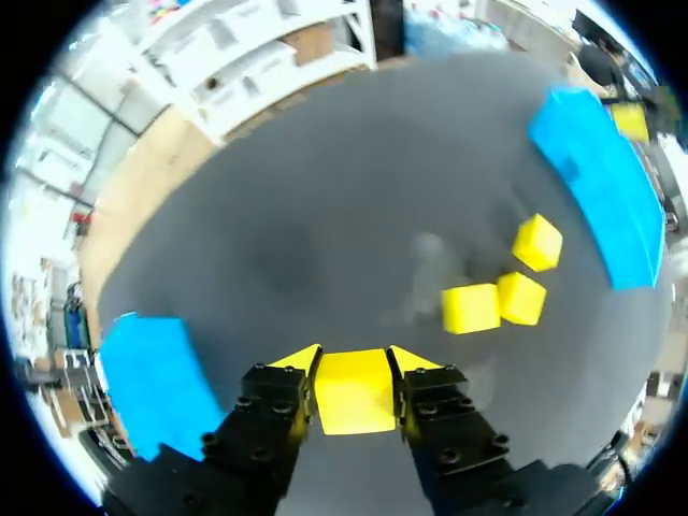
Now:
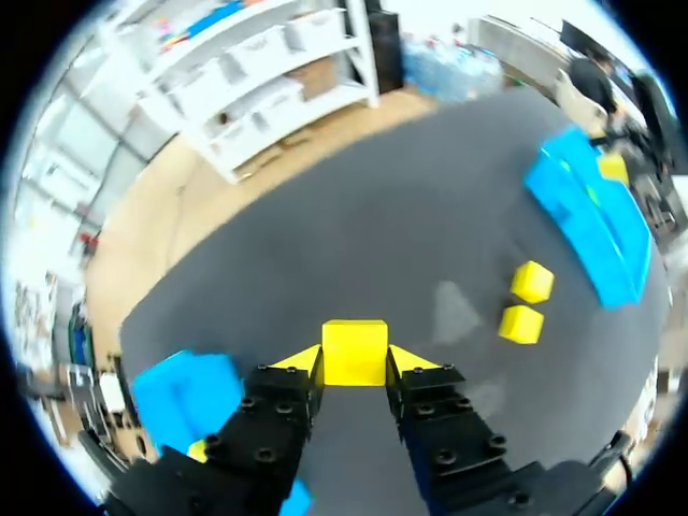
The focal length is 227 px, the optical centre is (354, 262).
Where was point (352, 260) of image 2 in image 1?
[313, 205]
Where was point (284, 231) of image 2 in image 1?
[243, 177]
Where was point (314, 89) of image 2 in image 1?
[308, 55]
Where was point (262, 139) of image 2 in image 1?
[253, 104]
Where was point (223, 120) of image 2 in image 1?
[211, 85]
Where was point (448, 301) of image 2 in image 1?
[431, 258]
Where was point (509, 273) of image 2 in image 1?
[509, 230]
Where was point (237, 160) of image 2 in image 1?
[226, 126]
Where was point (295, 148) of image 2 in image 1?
[287, 112]
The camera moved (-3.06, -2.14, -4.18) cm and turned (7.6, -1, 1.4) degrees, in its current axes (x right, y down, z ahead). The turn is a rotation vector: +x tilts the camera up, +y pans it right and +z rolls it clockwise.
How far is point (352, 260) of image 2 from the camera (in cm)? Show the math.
Match in image 1: (313, 205)
Lens distortion: small
With the camera's turn undone = (313, 205) rotated by (-7.6, 1, -1.4) degrees = (317, 237)
Parallax in x = 317 − 352 = -35 px
Pixels from centre = 317 − 354 = -37 px
Depth = (focal length × move right − pixels from centre × move ahead) / parallax = (227 × (-3.06) − (-37) × (-4.18)) / (-35) = (-694.62 − 154.66) / (-35) = -849.28 / (-35) = 24.3 cm
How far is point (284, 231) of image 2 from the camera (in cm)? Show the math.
Match in image 1: (243, 177)
Lens distortion: too large to triangulate
Depth ≈ 26.0 cm
